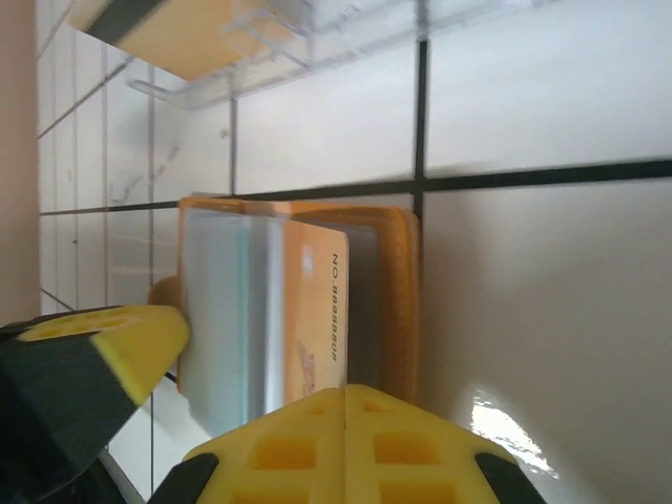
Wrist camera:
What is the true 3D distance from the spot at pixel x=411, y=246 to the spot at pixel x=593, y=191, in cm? 4.2 cm
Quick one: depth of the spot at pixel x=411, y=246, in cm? 10.8 cm
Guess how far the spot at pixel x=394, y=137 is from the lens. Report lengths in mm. 119 mm
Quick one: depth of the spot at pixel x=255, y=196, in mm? 172 mm
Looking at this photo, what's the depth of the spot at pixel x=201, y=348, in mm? 189 mm
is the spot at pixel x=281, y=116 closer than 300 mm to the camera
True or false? true
